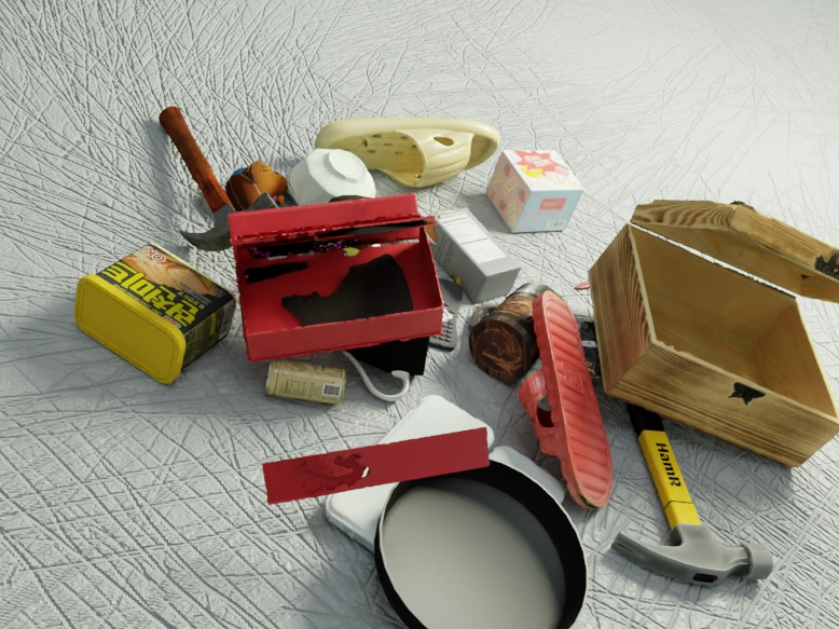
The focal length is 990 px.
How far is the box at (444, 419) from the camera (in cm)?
98.5
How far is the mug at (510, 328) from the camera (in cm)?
117.8
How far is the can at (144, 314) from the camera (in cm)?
103.0
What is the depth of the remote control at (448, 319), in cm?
120.6
